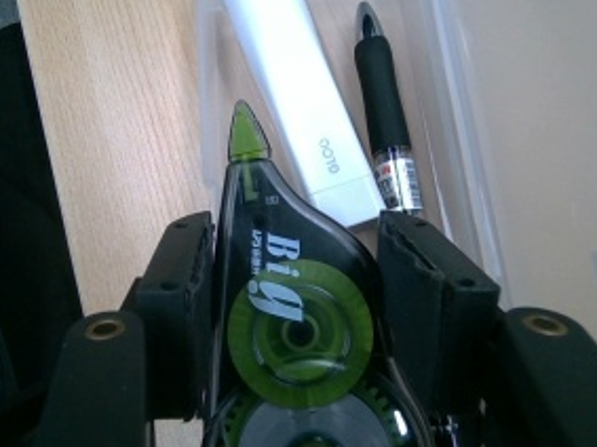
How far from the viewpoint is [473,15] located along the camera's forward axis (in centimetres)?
16.0

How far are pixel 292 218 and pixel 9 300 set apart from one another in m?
0.18

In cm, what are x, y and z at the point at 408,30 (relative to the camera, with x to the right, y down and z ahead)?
(3.7, -6.6, 15.9)

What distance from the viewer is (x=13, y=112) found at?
0.24 meters

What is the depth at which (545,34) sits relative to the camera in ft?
0.52

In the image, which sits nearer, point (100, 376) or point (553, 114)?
point (100, 376)

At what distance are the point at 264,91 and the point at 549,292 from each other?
100 mm

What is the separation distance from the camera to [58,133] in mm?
155

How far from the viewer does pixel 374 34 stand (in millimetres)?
151

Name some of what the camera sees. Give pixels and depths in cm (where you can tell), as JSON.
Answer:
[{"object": "black pen", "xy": [384, 110], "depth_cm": 14.2}, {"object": "white tube", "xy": [296, 79], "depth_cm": 13.2}, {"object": "clear plastic case", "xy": [454, 121]}]

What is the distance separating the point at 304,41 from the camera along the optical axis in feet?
0.44

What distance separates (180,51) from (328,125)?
69mm

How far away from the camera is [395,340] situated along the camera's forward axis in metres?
0.09

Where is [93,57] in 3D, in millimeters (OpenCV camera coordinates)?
(-76, -61, 162)

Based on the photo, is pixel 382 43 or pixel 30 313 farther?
pixel 30 313

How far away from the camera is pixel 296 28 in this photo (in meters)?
0.14

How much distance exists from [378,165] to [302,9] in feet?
0.17

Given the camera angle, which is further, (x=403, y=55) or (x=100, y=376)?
(x=403, y=55)
